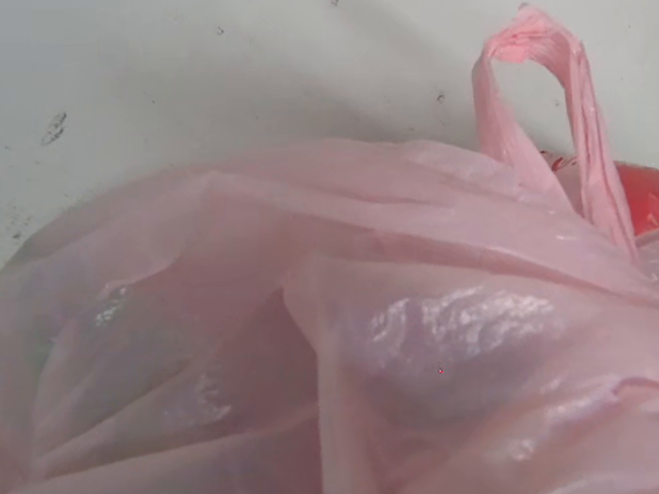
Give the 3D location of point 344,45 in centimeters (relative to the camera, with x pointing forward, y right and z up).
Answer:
(29.9, 0.8, 8.3)

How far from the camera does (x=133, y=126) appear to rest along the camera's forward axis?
251mm

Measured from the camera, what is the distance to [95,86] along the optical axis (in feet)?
0.824

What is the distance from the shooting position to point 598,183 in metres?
0.159

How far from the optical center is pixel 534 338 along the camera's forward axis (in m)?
0.108

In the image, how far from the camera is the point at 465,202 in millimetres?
129

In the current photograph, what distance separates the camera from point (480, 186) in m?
0.133

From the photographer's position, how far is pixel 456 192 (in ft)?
0.428

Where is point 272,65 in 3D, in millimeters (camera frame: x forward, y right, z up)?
(281, -21, 69)

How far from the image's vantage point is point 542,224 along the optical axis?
0.412 feet

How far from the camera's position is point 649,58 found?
386 mm
